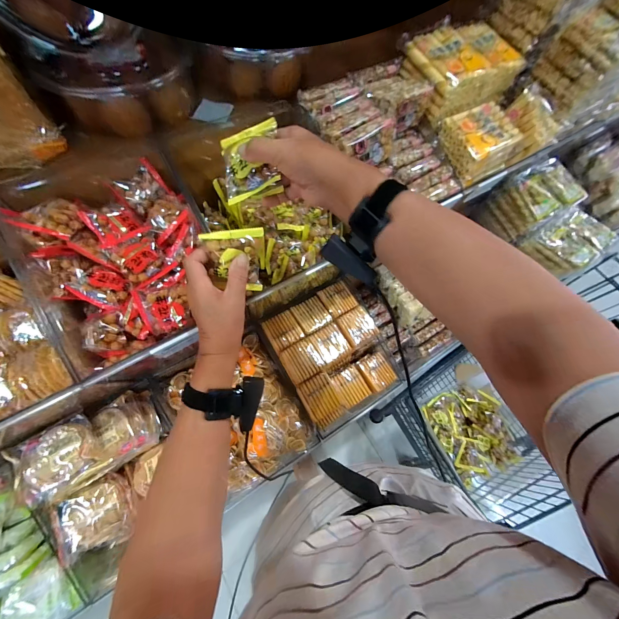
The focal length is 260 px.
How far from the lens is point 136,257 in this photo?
1.317 feet

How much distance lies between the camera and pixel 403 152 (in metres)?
0.53

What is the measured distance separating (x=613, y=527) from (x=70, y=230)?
61.2 centimetres

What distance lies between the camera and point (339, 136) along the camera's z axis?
44.7cm

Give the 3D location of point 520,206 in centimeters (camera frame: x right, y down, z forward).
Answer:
(54.8, -26.8, 68.5)

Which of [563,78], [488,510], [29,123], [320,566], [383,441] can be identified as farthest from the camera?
[383,441]

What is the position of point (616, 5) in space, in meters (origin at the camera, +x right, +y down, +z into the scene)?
(0.537, -0.532, 0.462)

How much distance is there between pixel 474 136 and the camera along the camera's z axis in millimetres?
509

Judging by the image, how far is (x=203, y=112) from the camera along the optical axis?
47.3 cm

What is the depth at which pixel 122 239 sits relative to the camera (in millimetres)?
419

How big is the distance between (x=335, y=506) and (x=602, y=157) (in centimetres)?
124.8

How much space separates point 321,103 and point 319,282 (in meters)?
0.34

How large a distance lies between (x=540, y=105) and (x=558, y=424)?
662 mm

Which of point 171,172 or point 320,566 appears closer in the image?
point 320,566

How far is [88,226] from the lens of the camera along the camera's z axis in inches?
15.71

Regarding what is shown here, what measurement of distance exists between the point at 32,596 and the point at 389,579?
0.66 metres

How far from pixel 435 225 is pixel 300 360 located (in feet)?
1.33

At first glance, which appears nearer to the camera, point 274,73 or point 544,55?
point 274,73

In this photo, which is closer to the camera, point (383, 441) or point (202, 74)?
point (202, 74)

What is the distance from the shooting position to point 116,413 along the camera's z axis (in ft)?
1.60

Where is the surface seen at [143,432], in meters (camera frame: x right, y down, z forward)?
(-0.310, 0.231, 0.494)

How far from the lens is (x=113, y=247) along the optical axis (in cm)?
40.7

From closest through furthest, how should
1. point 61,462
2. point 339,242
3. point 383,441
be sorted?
1. point 339,242
2. point 61,462
3. point 383,441
